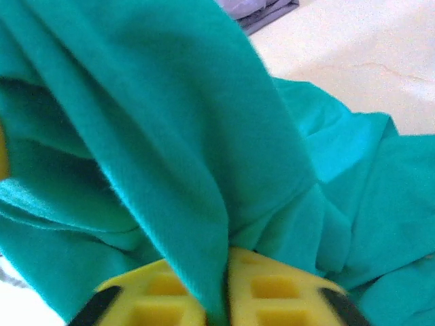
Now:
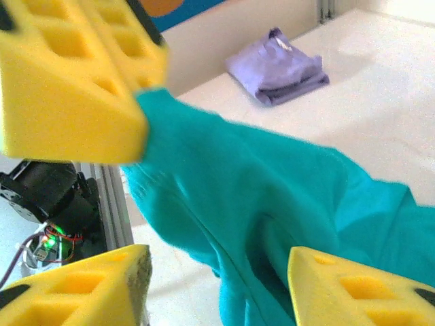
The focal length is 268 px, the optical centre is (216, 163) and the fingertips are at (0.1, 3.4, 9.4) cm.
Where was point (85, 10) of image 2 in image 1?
out of view
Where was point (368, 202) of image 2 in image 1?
[347, 139]
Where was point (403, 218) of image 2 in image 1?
[385, 152]
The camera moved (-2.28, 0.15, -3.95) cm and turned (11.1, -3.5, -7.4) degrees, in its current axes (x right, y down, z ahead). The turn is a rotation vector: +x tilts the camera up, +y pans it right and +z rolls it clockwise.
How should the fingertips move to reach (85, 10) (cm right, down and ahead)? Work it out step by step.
In image 1: out of view, so can't triangulate
Estimated depth ≈ 7.5 cm
Right of the camera = (x − centre x) × depth ÷ focal length = (85 − 216) × 7.5 ÷ 268 = -3.7 cm
Down from the camera = (y − centre y) × depth ÷ focal length = (10 − 163) × 7.5 ÷ 268 = -4.3 cm
Offset = (right, down, depth) − fingertips = (-3.7, -4.3, 7.5) − (0.1, 3.4, 9.4) = (-3.8, -7.7, -1.9) cm
Between the fingers? no
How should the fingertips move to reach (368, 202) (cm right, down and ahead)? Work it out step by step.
In image 1: (347, 139)
Lens distortion: small
Without the rotation = (347, 139) rotated by (-11.1, 3.5, 7.4) degrees = (368, 210)
Shift in y = 210 − 202 = 8 px, too small to triangulate
Estimated depth ≈ 29.4 cm
Right of the camera ≈ 16.8 cm
Down from the camera ≈ 4.4 cm
Offset = (right, down, depth) − fingertips = (16.8, 4.4, 29.4) − (0.1, 3.4, 9.4) = (16.7, 1.0, 20.0) cm
Between the fingers? no
